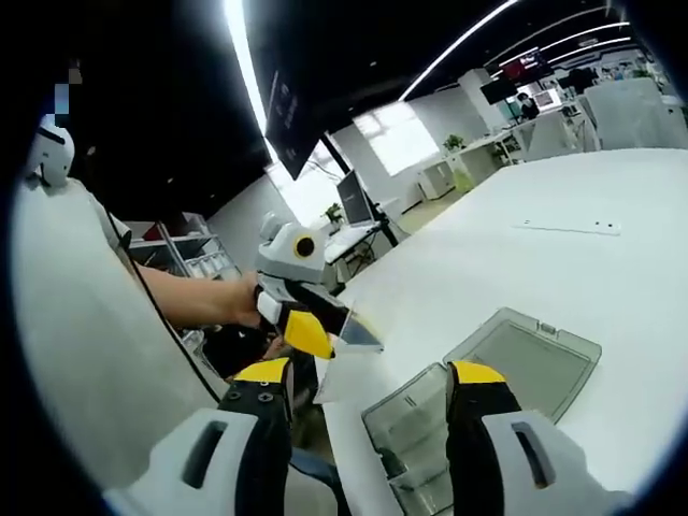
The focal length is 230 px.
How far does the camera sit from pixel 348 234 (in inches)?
42.51

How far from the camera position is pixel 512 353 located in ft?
0.707

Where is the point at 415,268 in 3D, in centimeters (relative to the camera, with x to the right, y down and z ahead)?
(15.0, 1.8, 62.4)

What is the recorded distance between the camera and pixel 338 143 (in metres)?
4.146

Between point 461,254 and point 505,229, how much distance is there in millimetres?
137

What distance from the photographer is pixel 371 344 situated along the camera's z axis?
0.181m

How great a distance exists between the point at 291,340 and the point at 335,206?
118.38 inches

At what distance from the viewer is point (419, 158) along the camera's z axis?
176.13 inches

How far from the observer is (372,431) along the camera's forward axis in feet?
0.701

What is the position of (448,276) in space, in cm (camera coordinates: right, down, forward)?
(19.5, 3.4, 48.2)

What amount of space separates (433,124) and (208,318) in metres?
5.489

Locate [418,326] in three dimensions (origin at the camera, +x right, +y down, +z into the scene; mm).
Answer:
(105, 120, 400)

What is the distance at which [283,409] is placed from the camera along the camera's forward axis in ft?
0.223

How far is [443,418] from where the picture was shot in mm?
209

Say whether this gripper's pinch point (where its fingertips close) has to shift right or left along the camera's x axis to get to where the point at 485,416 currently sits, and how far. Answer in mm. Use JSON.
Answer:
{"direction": "right", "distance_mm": 31}

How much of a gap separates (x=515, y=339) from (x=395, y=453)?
20.5cm

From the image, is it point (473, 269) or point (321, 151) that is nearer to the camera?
point (473, 269)

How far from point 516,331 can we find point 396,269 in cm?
47.8

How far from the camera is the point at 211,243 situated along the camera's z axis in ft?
9.503

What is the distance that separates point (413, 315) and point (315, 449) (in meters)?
1.231

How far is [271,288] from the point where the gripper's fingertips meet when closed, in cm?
13.3

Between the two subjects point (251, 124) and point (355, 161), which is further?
point (355, 161)

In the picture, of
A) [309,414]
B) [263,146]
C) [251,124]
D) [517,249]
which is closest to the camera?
[517,249]

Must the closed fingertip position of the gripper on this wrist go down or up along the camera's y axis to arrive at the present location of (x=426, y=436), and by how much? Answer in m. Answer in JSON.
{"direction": "down", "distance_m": 0.149}

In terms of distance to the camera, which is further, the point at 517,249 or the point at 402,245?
the point at 402,245

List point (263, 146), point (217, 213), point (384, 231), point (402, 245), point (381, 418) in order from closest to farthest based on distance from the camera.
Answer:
1. point (381, 418)
2. point (402, 245)
3. point (384, 231)
4. point (263, 146)
5. point (217, 213)

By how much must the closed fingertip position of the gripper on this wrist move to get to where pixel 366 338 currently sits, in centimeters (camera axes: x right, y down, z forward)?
(-0.8, 0.9, 5.7)
